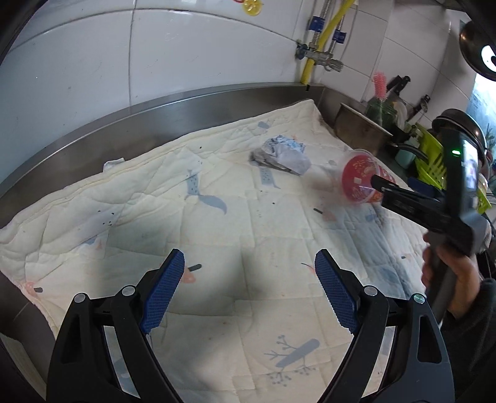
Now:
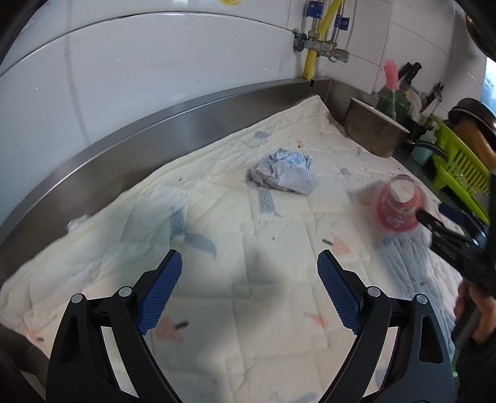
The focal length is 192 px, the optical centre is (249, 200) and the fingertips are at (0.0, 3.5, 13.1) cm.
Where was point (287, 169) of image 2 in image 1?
[286, 150]
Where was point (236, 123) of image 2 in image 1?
[243, 113]
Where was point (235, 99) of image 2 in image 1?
[244, 92]
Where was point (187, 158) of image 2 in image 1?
[205, 132]
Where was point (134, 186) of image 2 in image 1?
[164, 144]
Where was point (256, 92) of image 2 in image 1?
[261, 89]
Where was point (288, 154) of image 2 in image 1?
[286, 139]
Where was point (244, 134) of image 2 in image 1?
[250, 122]
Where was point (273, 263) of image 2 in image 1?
[274, 221]
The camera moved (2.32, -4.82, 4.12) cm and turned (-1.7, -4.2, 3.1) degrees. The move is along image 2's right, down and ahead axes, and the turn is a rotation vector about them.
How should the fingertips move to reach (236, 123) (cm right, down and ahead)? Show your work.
Match in image 1: (243, 113)
Lens distortion: too large to triangulate
Depth ≈ 24.3 cm
Right of the camera ≈ -1.9 cm
Down from the camera ≈ -10.3 cm
From the fingertips = (right, down, depth) − fingertips = (-1.9, -10.3, 24.3) − (0.0, 3.5, 13.1) = (-1.9, -13.8, 11.2) cm
Is that point where the fingertips would close? no
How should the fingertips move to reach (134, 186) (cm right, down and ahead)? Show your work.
Match in image 1: (164, 144)
Lens distortion: too large to triangulate
Depth ≈ 14.5 cm
Right of the camera ≈ -10.1 cm
Down from the camera ≈ -1.2 cm
From the fingertips = (right, down, depth) − fingertips = (-10.1, -1.2, 14.5) − (0.0, 3.5, 13.1) = (-10.1, -4.7, 1.4) cm
Is that point where the fingertips would close? no
